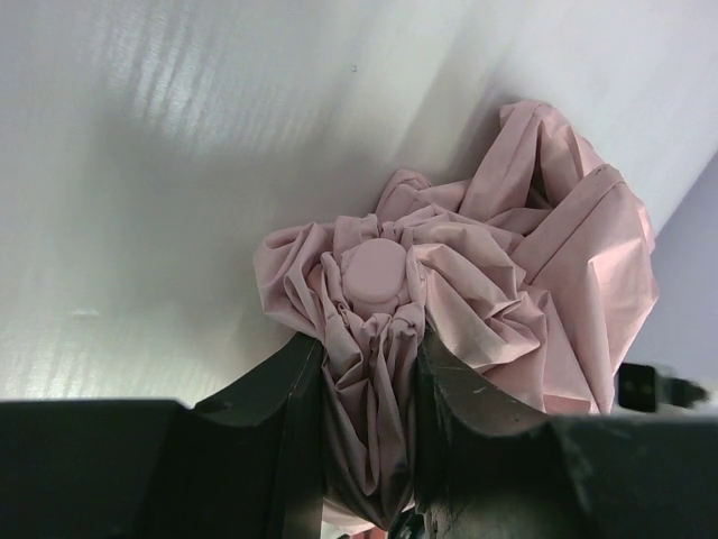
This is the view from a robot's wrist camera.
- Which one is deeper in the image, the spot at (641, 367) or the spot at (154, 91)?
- the spot at (641, 367)
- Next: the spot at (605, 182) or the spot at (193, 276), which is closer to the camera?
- the spot at (193, 276)
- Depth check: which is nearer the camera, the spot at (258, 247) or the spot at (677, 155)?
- the spot at (258, 247)
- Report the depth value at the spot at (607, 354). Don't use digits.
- sixteen centimetres
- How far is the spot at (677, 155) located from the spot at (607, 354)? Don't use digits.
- forty centimetres
